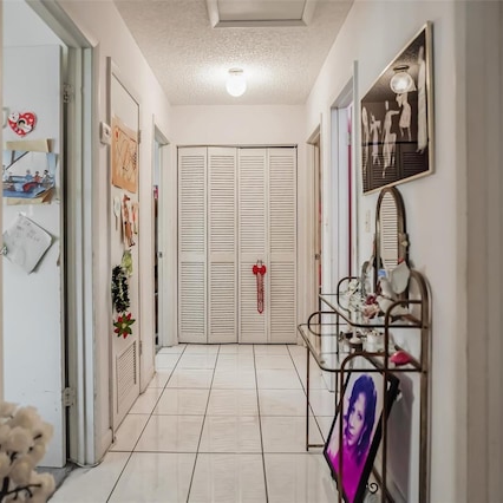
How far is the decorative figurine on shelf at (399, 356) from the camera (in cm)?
166.6
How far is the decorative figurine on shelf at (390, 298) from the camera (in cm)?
178.4
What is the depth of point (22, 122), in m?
2.211
